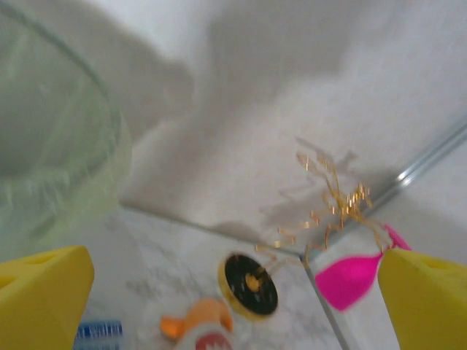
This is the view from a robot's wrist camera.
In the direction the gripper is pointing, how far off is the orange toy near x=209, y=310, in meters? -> Approximately 0.216 meters.
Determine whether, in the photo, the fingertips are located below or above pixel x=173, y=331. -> Above.
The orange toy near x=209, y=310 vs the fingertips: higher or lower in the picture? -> Lower.
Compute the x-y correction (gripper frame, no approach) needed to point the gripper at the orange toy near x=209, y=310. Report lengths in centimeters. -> Left: 4.1 centimeters, then down: 33.7 centimeters.
